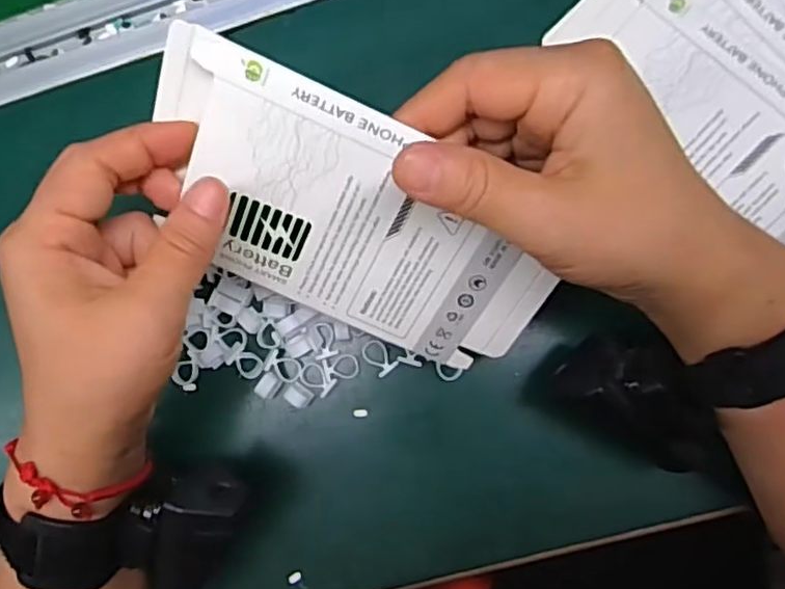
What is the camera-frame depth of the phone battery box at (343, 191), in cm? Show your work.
Edge pixels: (153, 107), (548, 297)
Physical size across the view ≈ 17.6 cm
Apparent size = √((548 - 153)² + (297 - 107)²) = 438 px
Focal length ≈ 670 px
Depth = focal length · physical size / apparent size = 670 · 17.6 / 438 = 26.9 cm
